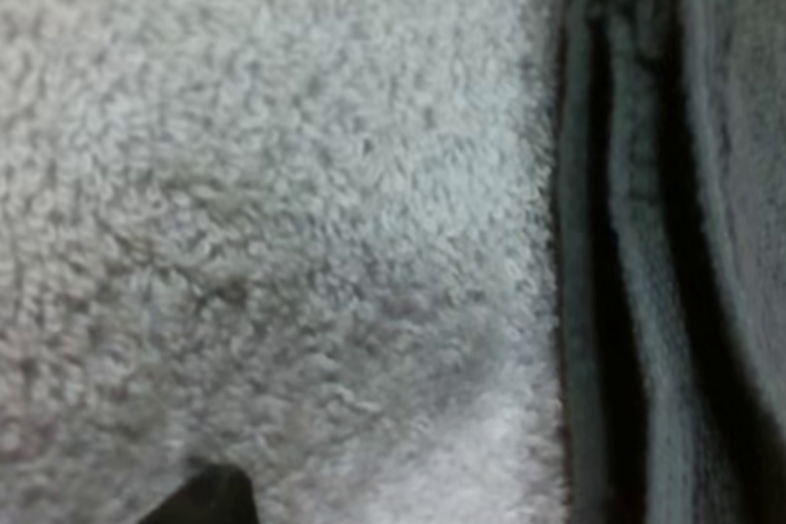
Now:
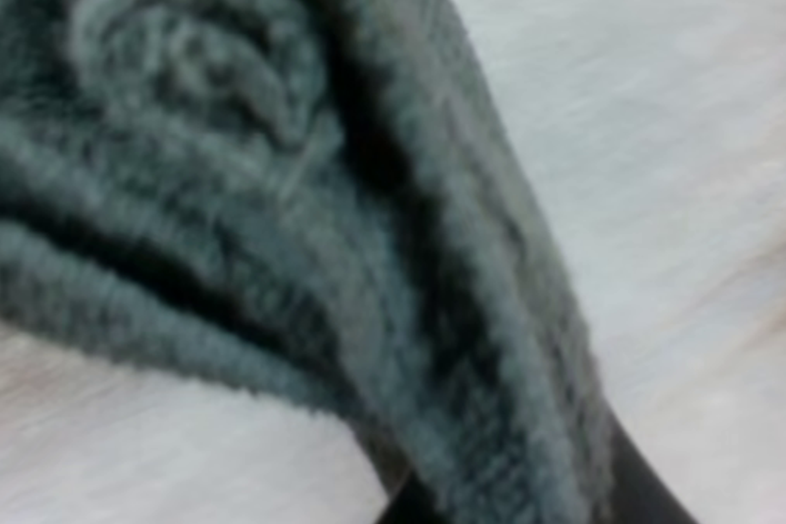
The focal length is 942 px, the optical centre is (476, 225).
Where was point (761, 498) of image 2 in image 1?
out of view
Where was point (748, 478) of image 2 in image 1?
out of view
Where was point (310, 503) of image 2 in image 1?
out of view
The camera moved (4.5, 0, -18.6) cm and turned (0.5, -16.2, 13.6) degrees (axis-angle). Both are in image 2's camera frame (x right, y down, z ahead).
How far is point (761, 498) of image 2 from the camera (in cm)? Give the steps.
Match in image 1: out of view, so can't triangulate
Depth: about 38.5 cm
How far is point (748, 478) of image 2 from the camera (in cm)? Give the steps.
Match in image 1: out of view, so can't triangulate
Depth: about 38.0 cm
